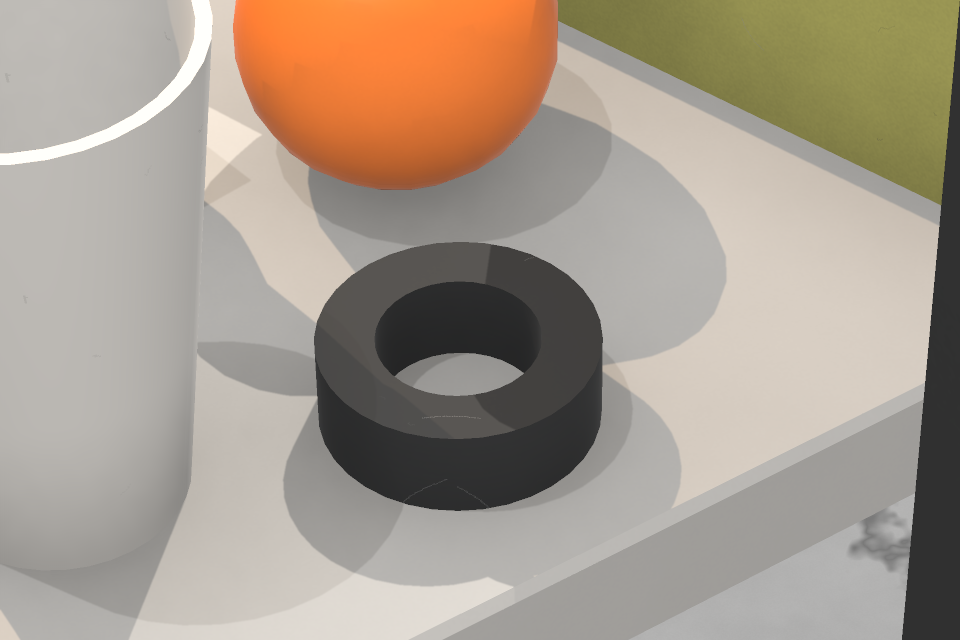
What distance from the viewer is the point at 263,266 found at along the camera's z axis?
2.534 ft

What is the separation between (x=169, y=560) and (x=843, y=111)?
176mm

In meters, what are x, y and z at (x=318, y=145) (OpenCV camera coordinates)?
(-0.032, -0.035, 0.763)

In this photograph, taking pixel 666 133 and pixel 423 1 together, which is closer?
pixel 423 1

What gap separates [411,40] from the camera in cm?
74.6

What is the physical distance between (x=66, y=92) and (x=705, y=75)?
164 mm

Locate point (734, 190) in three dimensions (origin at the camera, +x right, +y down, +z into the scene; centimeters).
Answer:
(5.3, -2.7, 78.8)

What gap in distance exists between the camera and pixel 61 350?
666 millimetres

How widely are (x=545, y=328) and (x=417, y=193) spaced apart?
0.070m

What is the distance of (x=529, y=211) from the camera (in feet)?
2.571

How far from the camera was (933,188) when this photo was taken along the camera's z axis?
78.2 cm

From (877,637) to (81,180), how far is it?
1250 millimetres

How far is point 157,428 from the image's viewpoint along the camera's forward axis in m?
0.696

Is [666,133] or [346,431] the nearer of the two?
[346,431]

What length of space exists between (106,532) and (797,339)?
14.5cm

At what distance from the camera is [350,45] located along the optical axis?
747mm

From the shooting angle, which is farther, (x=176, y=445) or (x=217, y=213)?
(x=217, y=213)

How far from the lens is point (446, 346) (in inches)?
29.58

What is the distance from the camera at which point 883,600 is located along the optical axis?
1.865 meters

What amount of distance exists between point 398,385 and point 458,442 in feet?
0.061

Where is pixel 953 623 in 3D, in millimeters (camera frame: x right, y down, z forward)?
(40, 26, 321)
